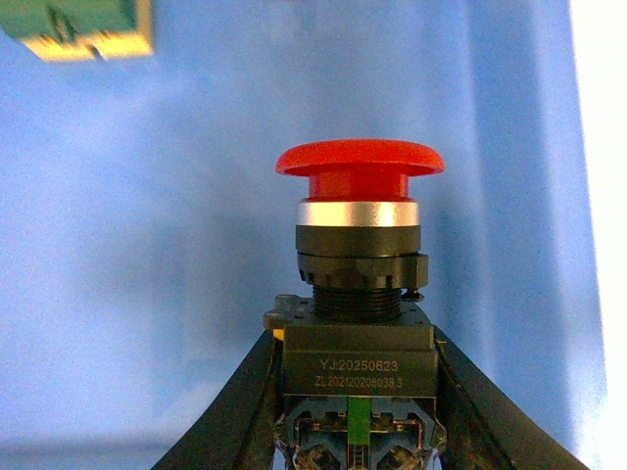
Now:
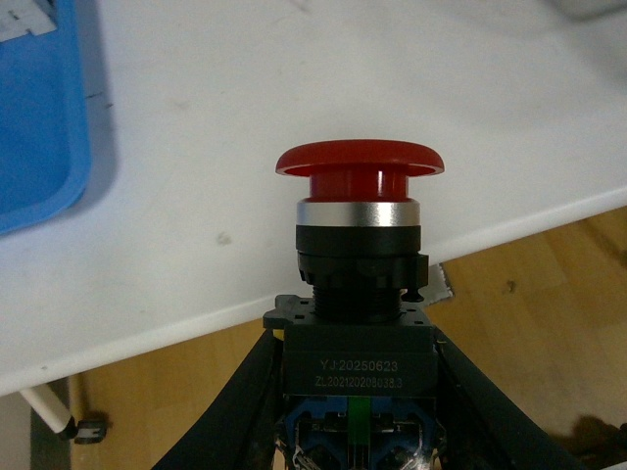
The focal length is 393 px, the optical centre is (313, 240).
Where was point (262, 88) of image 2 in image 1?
hidden
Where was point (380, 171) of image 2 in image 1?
moved
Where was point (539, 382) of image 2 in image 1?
hidden
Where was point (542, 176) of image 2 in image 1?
out of view
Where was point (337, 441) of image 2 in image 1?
moved
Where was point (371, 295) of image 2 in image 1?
moved
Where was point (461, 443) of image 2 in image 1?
on the gripper
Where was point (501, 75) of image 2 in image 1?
out of view
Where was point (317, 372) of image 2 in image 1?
moved
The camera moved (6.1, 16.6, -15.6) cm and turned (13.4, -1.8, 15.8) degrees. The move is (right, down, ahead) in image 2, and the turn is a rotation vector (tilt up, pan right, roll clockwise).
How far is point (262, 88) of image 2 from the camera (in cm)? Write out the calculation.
Match in image 1: hidden, so can't triangulate
Estimated depth ≈ 31.2 cm
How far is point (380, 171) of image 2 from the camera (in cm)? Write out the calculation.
Match in image 1: it moved, so can't triangulate
Estimated depth ≈ 8.1 cm
